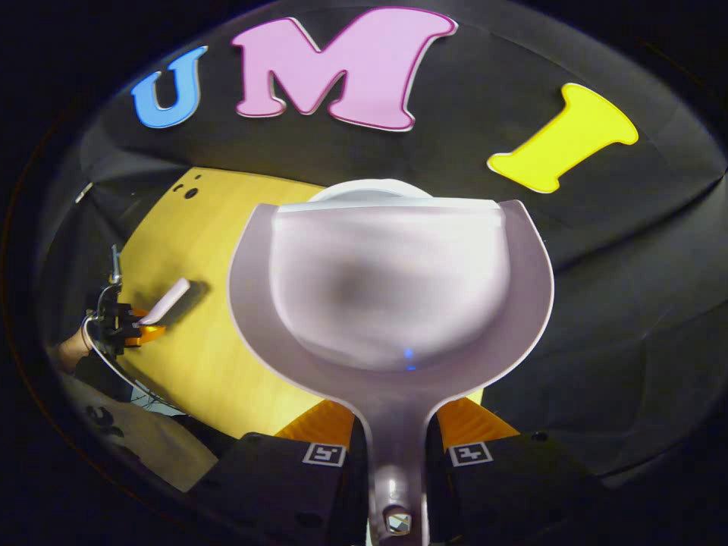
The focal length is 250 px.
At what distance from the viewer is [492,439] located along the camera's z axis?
0.213ft

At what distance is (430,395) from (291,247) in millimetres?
144

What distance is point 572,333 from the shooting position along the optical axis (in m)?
0.49

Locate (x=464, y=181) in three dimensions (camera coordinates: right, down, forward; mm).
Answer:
(197, -212, 429)

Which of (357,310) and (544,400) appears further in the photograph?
(544,400)

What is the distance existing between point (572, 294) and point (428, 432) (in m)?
0.72

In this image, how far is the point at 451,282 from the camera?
0.16 metres

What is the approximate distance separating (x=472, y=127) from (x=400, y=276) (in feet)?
1.10

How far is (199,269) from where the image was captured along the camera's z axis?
18.61 inches

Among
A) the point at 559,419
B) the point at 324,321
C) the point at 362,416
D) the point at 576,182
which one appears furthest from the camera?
the point at 559,419

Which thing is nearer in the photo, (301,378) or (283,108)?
(301,378)

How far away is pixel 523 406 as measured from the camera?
57.0 centimetres

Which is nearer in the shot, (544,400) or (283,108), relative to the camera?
(283,108)

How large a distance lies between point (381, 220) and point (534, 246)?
108 millimetres

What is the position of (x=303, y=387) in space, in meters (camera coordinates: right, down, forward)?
(-0.032, 0.064, 0.107)

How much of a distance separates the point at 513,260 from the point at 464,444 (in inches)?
5.49

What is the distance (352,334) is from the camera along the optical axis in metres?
0.15

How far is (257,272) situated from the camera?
156 mm

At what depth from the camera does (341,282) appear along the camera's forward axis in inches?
6.55

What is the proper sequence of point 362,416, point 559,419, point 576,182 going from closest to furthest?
point 362,416 < point 576,182 < point 559,419

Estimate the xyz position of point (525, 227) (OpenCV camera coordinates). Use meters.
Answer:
(0.112, -0.038, 0.140)

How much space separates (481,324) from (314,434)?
127 millimetres

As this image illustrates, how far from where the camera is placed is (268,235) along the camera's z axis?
170 mm
